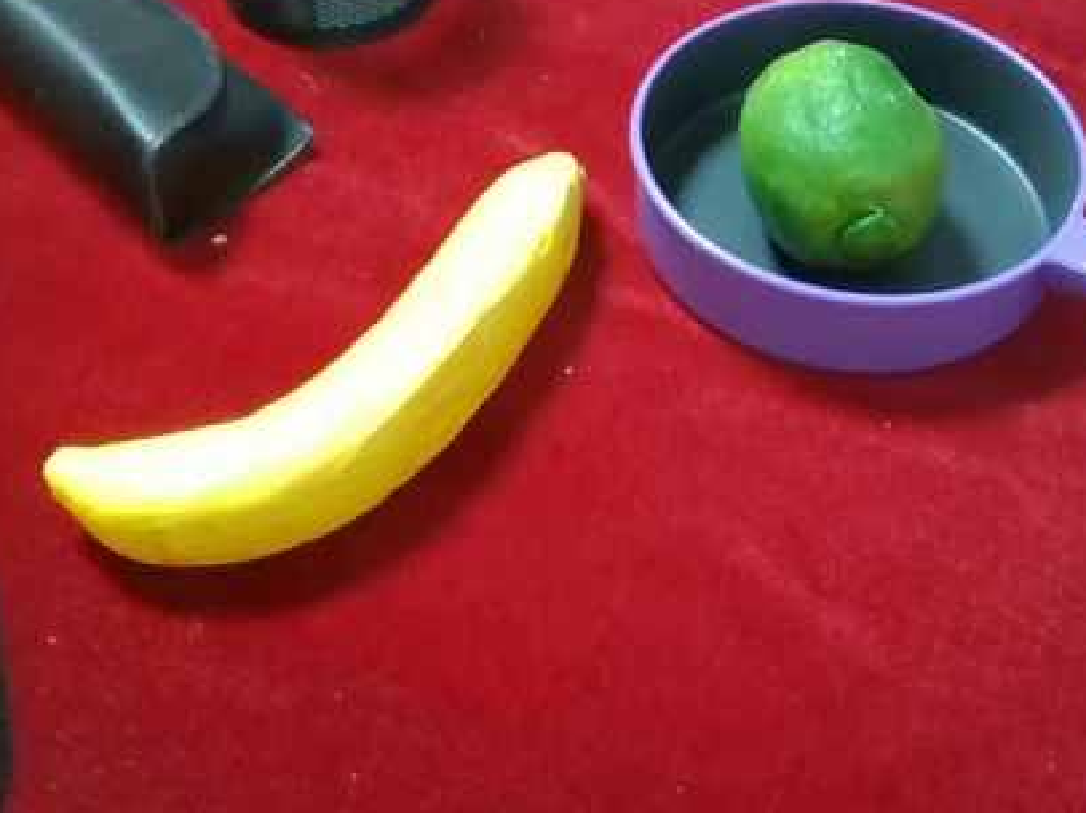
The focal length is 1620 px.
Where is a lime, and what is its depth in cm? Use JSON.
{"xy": [843, 151], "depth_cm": 48.5}
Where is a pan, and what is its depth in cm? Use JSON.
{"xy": [710, 260], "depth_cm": 48.8}
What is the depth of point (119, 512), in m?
0.426
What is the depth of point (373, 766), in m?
0.406
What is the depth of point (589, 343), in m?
0.504
